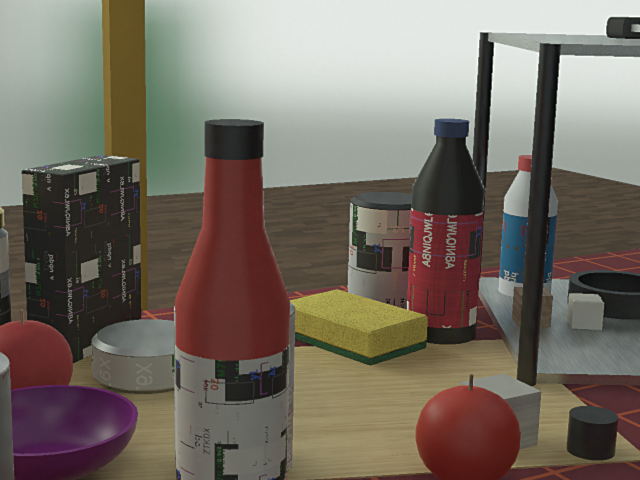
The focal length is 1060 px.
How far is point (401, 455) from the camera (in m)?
0.70
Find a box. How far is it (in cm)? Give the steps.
Pixel: (82, 246)
Edges: (80, 159), (83, 358)
Span in pixels = sqrt((83 - 80)**2 + (358 - 159)**2) = 199 px
Actual span ~ 16.3 cm
Depth = focal length * actual span / span in pixels = 1060 * 16.3 / 199 = 86.8 cm
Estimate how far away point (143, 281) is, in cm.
273.9
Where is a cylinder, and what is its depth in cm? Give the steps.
Pixel: (592, 433)
Edges: (589, 459), (594, 406)
Span in pixels = sqrt((594 - 589)**2 + (459 - 406)**2) = 53 px
Actual span ~ 3.7 cm
Depth = focal length * actual span / span in pixels = 1060 * 3.7 / 53 = 74.0 cm
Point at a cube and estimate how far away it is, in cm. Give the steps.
Pixel: (585, 311)
Edges: (584, 329), (586, 294)
Span in pixels = sqrt((586 - 584)**2 + (329 - 294)**2) = 35 px
Actual span ~ 3.2 cm
Depth = focal length * actual span / span in pixels = 1060 * 3.2 / 35 = 96.9 cm
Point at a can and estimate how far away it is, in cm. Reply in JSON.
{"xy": [380, 246], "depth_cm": 99.0}
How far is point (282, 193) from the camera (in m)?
5.77
